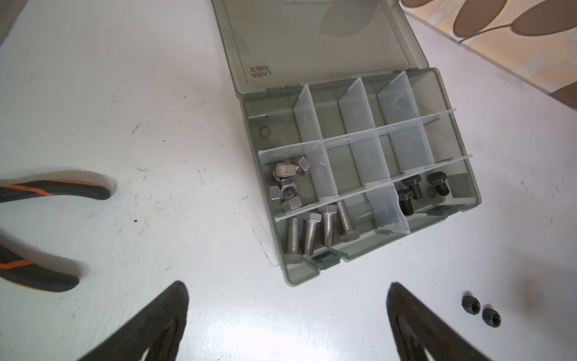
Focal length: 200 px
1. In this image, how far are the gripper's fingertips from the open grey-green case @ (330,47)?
32.6 centimetres
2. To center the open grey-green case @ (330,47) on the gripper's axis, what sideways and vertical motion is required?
right 6.5 centimetres and up 11.7 centimetres
